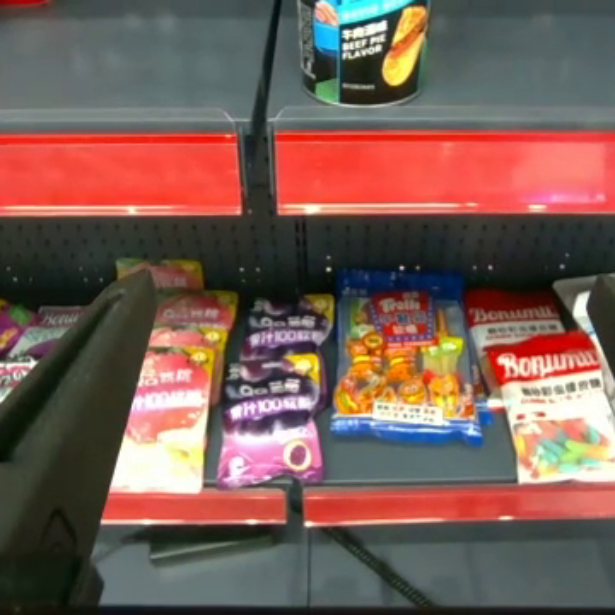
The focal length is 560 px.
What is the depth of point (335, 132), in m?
0.270
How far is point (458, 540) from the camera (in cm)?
92.6
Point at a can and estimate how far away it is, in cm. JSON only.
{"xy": [363, 35], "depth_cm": 25.7}
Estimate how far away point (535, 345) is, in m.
0.652
